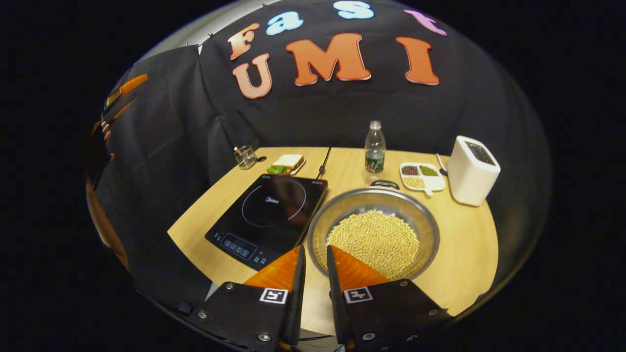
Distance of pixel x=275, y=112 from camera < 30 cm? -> no
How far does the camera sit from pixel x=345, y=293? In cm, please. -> Around 6.1 cm.
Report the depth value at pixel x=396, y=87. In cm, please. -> Somewhere near 47.0 cm.
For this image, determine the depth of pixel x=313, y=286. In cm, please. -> Somewhere near 23.4 cm.
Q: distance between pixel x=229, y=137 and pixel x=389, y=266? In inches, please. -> Close to 41.0 in.
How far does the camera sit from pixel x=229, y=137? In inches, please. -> Looks like 33.5 in.
